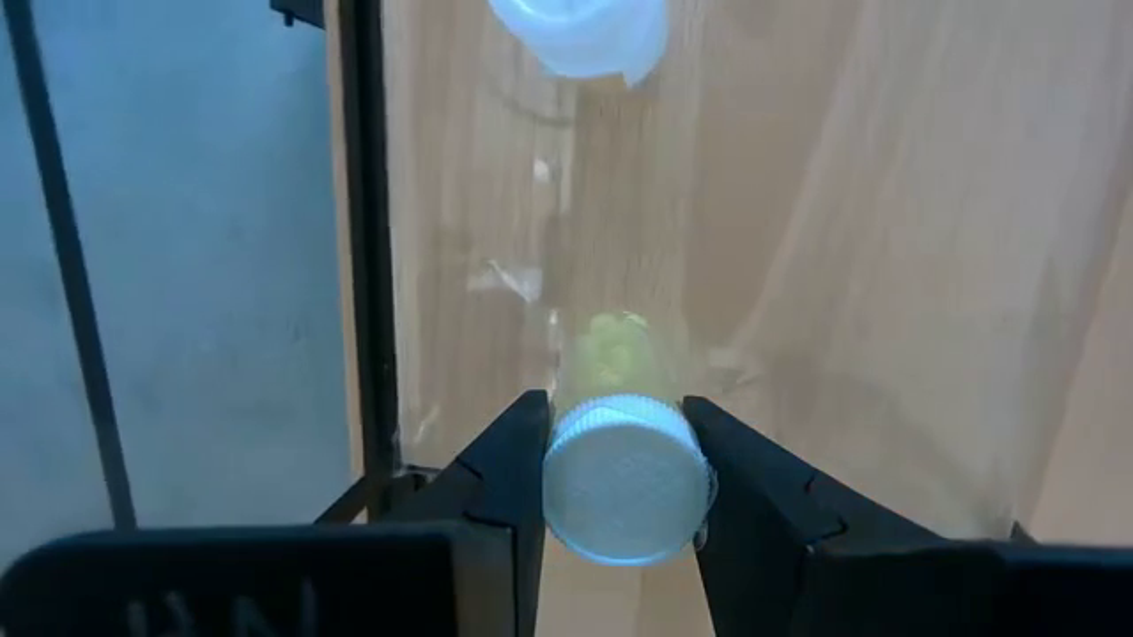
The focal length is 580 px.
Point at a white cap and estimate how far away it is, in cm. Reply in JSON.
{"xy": [627, 475], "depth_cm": 8.3}
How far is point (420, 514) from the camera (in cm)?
6.3
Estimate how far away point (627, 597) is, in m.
0.257
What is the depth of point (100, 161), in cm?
107.3
